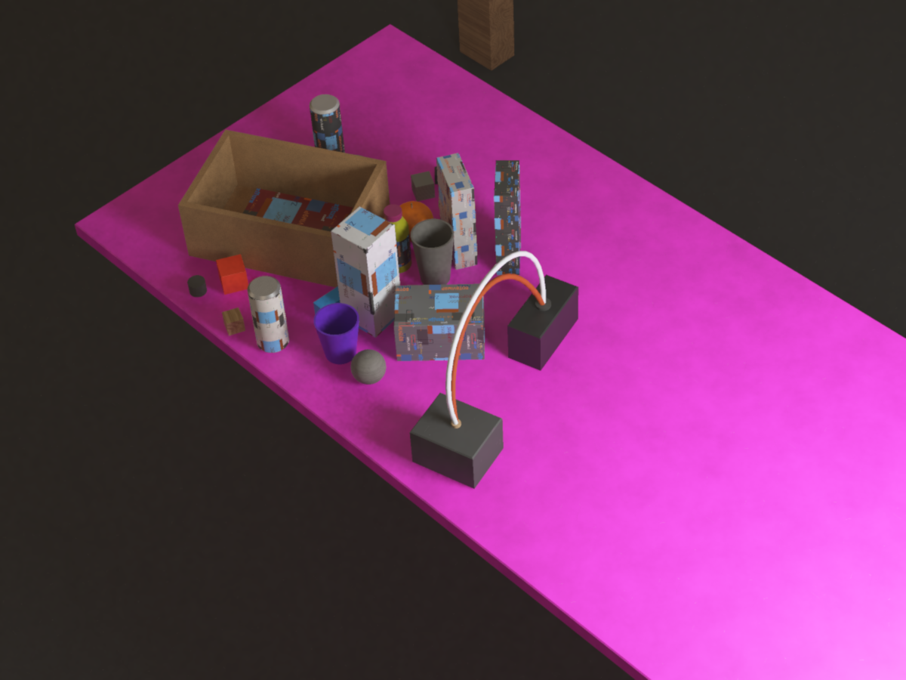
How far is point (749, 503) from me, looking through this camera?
about 2.71 m
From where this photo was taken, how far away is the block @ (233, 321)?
about 2.97 m
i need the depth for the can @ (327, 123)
about 3.18 m
